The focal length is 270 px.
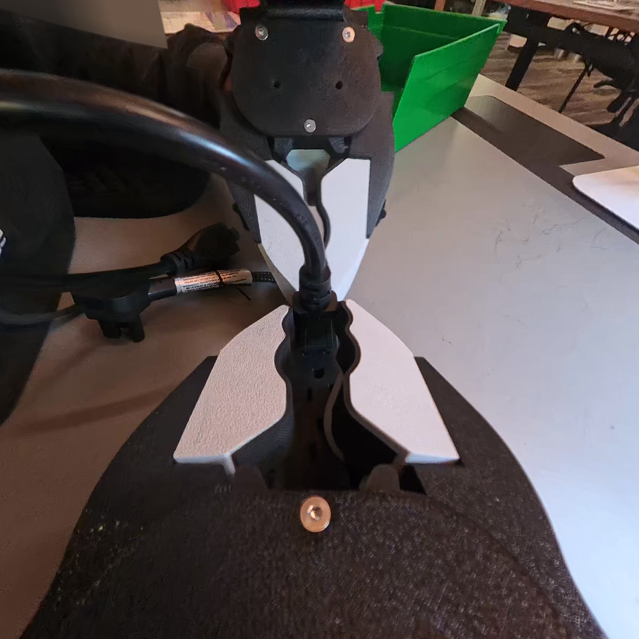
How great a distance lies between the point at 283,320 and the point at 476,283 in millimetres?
197

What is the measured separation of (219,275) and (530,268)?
273 millimetres

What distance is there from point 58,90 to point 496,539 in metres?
0.10

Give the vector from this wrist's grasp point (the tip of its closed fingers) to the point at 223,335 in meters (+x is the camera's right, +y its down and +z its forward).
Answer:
(-0.070, 0.020, 0.053)

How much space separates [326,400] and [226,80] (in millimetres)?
183

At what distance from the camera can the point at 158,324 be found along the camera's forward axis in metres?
0.20

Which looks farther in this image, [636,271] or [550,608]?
[636,271]

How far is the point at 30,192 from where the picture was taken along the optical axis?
197 mm

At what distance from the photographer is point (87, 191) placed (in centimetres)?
26.4

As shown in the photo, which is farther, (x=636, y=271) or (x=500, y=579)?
(x=636, y=271)

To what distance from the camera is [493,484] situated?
5.7 centimetres

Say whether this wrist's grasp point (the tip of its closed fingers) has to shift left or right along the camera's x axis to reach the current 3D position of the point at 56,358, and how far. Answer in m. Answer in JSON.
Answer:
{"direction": "left", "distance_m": 0.180}

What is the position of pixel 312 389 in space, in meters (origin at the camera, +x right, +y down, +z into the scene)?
(-0.004, 0.042, 0.159)

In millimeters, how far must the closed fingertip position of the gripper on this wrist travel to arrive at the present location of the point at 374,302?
87

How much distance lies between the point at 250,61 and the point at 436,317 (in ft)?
0.63

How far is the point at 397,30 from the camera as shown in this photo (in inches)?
18.40

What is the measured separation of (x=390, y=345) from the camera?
0.318 ft

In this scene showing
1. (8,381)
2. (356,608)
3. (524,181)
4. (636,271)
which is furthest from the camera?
(524,181)

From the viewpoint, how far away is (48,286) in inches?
6.28

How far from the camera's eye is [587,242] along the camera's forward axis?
0.884 feet

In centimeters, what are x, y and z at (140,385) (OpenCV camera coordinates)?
(-11.7, 4.3, 17.4)

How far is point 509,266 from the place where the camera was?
24.7 centimetres

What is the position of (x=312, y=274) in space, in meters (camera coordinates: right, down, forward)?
(-0.003, -0.018, 0.108)

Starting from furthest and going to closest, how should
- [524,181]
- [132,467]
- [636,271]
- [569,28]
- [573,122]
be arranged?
[569,28] > [573,122] > [524,181] > [636,271] > [132,467]

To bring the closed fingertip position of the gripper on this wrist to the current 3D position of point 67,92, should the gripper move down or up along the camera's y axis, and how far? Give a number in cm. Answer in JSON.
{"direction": "up", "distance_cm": 2.7}

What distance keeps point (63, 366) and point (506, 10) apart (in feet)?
22.09

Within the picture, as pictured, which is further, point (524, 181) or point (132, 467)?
point (524, 181)
